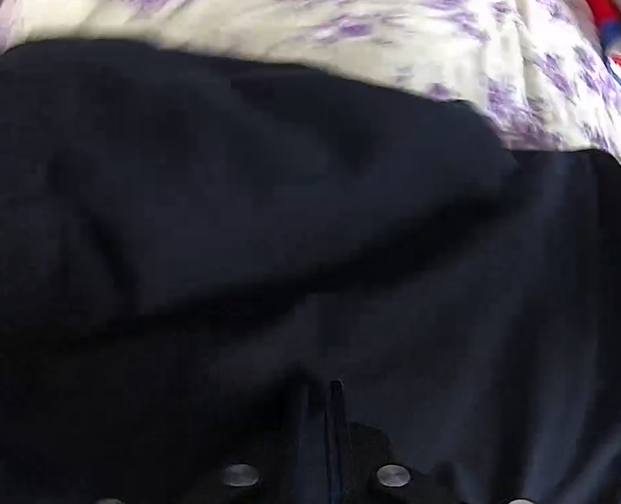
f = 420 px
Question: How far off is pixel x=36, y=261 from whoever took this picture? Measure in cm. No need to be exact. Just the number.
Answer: 10

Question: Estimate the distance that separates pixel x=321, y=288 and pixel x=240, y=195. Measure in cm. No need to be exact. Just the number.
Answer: 4

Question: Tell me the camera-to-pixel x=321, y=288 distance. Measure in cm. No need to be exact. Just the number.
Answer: 13

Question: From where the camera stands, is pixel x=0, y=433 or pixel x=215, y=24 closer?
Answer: pixel x=0, y=433

